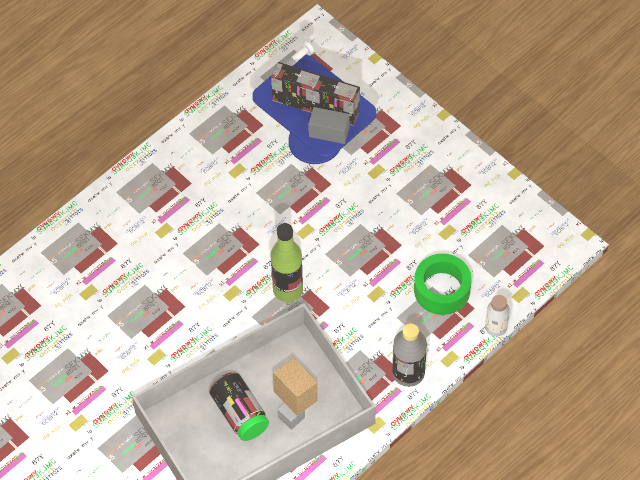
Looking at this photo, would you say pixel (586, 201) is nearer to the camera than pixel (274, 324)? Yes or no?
No.

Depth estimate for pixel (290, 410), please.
~402 centimeters.

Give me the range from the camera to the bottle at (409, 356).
~398 centimeters.

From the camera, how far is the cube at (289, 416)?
~401 centimeters.

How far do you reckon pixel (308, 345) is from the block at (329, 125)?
~43 centimeters.

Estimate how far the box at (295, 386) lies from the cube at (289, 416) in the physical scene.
~8 centimeters.

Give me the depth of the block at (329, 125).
~416 centimeters.

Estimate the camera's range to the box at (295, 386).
~397 centimeters.

